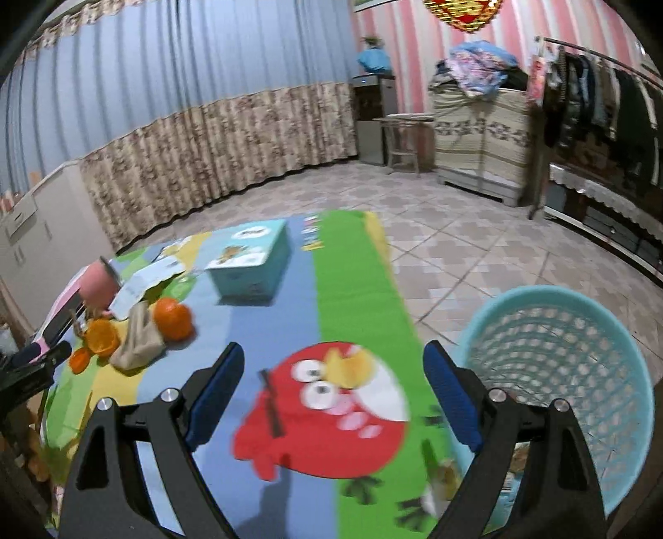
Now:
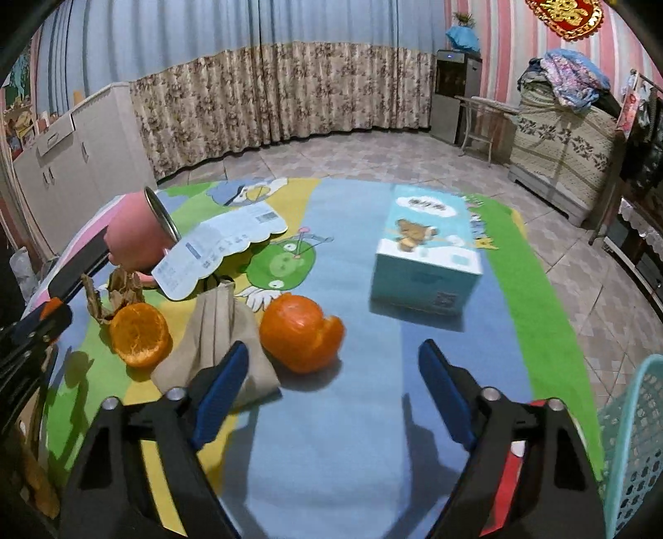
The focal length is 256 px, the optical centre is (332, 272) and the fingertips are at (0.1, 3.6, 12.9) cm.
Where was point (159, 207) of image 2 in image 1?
[111, 269]
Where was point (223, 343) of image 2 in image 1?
[139, 332]
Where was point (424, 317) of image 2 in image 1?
[251, 302]
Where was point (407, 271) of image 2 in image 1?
[224, 275]
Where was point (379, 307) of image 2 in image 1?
[226, 301]
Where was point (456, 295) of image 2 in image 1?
[257, 283]
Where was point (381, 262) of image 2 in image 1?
[213, 273]
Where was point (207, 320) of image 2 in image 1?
[132, 322]
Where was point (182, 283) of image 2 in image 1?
[125, 310]
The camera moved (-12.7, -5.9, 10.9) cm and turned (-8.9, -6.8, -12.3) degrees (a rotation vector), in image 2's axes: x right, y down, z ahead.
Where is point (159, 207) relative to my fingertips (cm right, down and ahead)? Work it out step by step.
In image 1: (111, 269)
Lens distortion: too large to triangulate
Depth ≈ 23.8 cm
Right of the camera ≈ -20.0 cm
Down from the camera ≈ -7.4 cm
Offset = (right, down, depth) − fingertips = (-20.0, -7.4, 23.8) − (0.1, 3.6, 12.9) = (-20.1, -11.0, 10.9) cm
Between the fingers? no
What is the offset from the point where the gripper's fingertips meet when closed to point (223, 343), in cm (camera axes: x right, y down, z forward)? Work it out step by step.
In image 1: (139, 332)
Lens distortion: significant, but it mostly cancels in the depth
Corrected for the turn = (139, 332) rotated by (8.9, 6.8, 12.3) degrees = (181, 253)
Disparity in y = 253 − 343 = -90 px
Pixels from centre = 253 − 272 = -19 px
Depth = (focal length × move down − pixels from centre × move ahead) / disparity = (256 × (-5.9) − (-19) × 10.9) / (-90) = (-1510.4 − (-207.1)) / (-90) = -1303.3 / (-90) = 14.5 cm
Right of the camera ≈ -6.8 cm
Down from the camera ≈ 4.4 cm
Offset = (right, down, depth) − fingertips = (-6.8, 4.4, 14.5) − (0.1, 3.6, 12.9) = (-6.9, 0.8, 1.6) cm
Between the fingers? no
